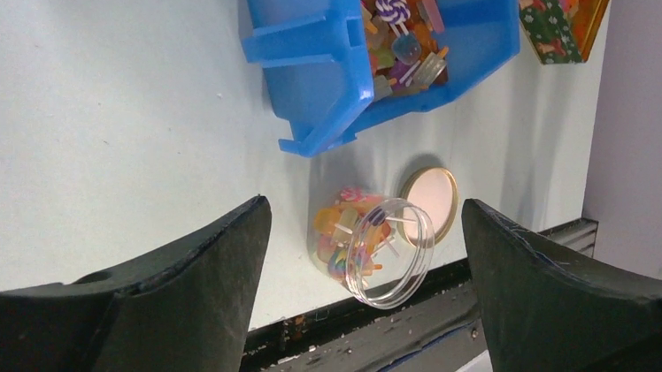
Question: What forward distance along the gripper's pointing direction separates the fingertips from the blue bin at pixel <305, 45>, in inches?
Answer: Around 3.3 inches

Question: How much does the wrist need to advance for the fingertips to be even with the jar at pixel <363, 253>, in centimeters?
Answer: Around 4.8 centimeters

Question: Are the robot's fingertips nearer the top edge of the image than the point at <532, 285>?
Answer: Yes

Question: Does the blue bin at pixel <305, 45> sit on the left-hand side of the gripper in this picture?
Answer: Yes

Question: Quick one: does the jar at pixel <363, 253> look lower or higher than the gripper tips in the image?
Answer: Lower

